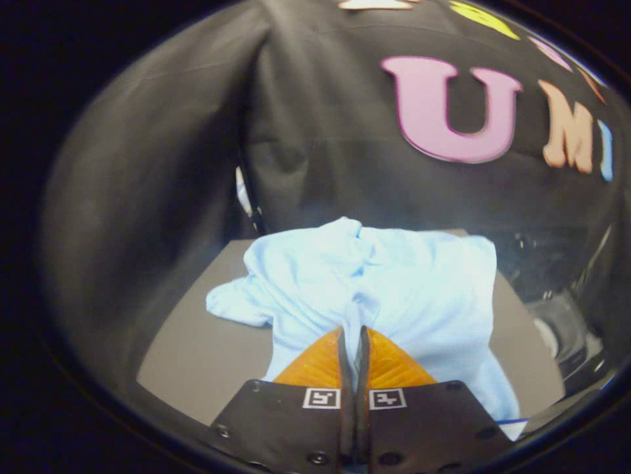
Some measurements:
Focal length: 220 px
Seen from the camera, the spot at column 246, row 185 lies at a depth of 48.0 cm.
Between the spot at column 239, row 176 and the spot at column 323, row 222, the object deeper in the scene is the spot at column 323, row 222.
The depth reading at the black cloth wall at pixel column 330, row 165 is 46.5 cm.
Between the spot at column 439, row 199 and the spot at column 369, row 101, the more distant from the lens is the spot at column 439, row 199.
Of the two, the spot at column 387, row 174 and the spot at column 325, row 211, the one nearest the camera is the spot at column 387, row 174.
